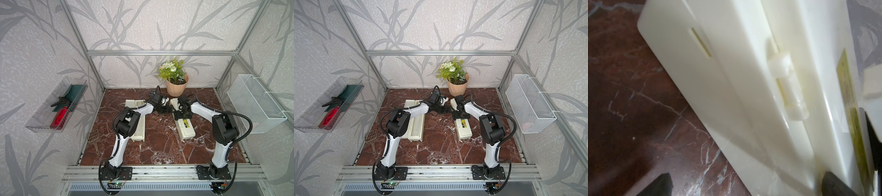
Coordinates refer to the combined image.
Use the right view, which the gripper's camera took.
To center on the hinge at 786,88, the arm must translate right.
